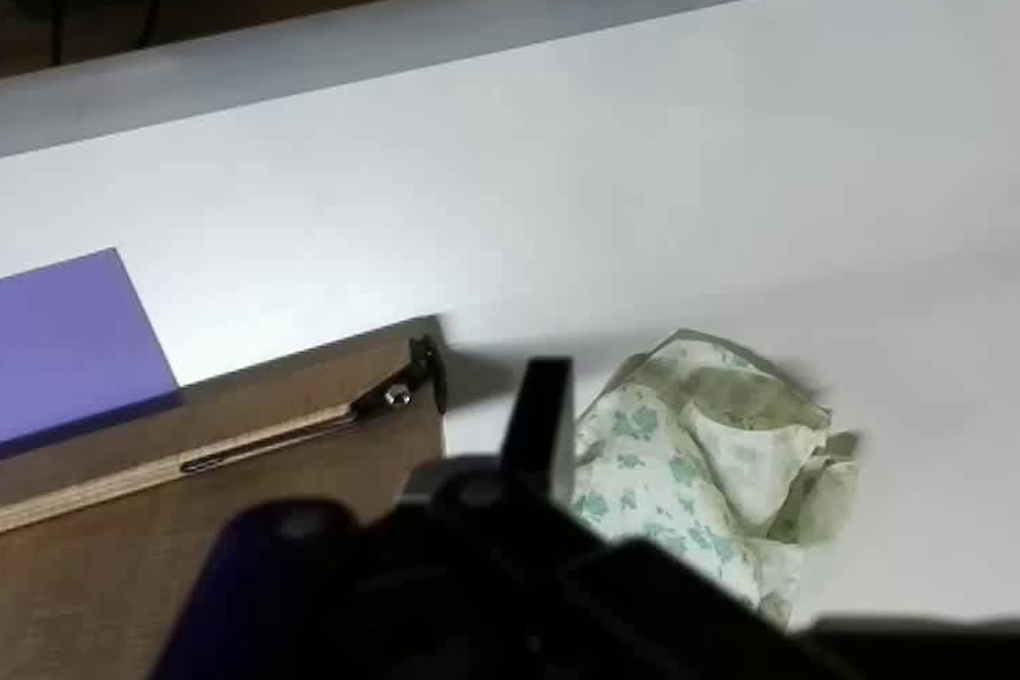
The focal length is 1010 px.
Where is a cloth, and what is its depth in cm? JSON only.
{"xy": [714, 473], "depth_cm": 52.4}
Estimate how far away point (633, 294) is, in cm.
54.6
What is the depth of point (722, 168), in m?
0.535
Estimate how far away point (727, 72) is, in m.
0.521
